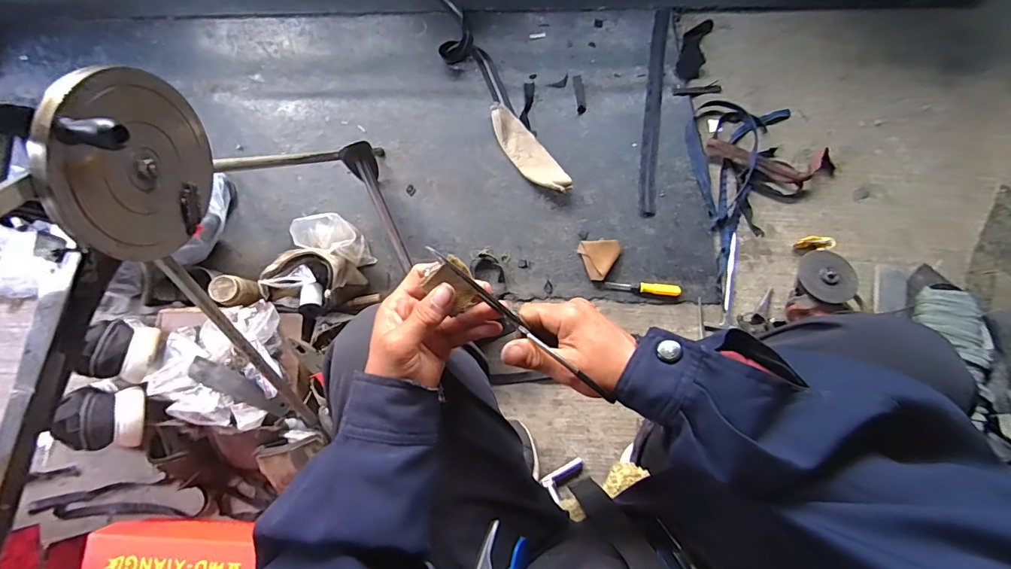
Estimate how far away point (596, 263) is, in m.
0.826
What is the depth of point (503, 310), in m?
0.363
